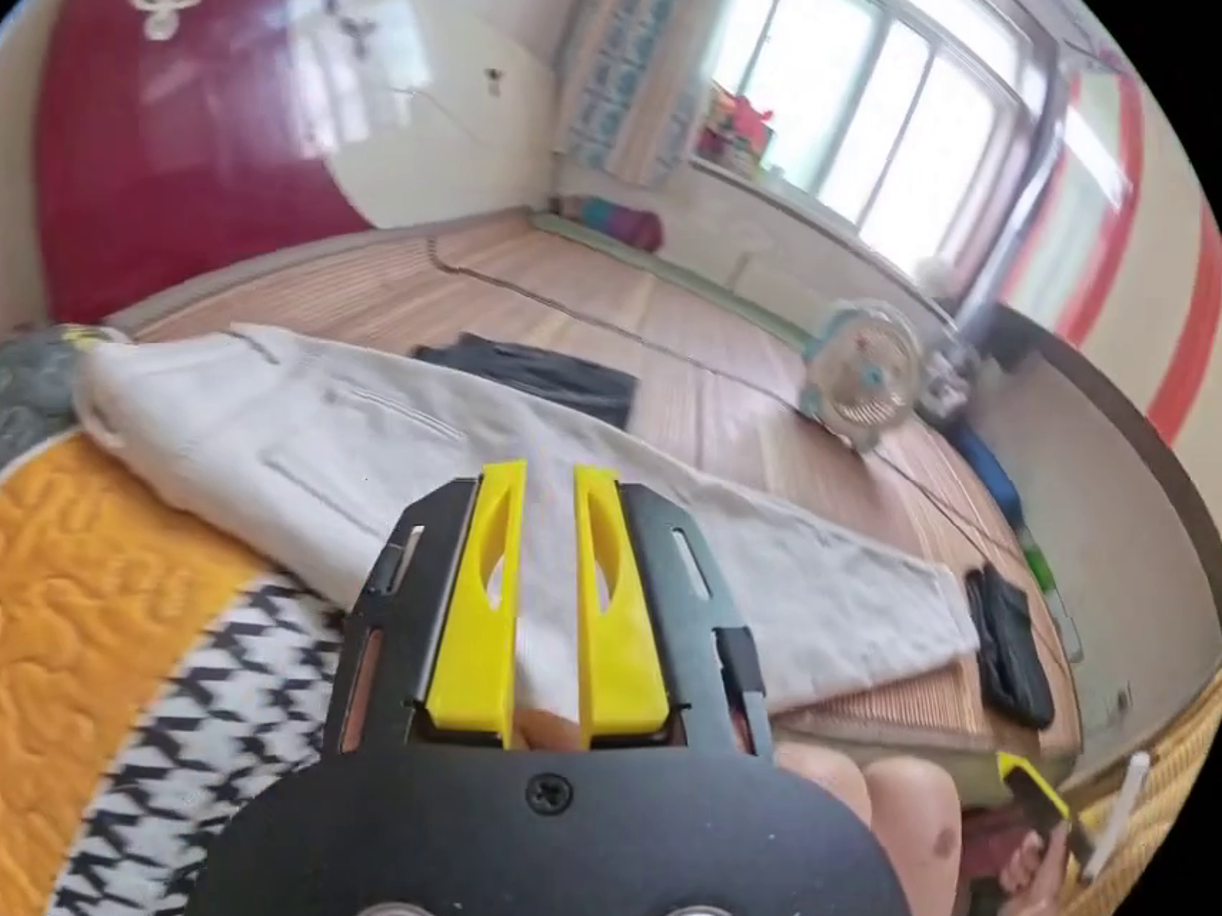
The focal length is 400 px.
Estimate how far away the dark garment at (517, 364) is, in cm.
57.5
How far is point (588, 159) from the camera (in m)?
1.46
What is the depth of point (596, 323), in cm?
89.1
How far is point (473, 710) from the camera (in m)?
0.06
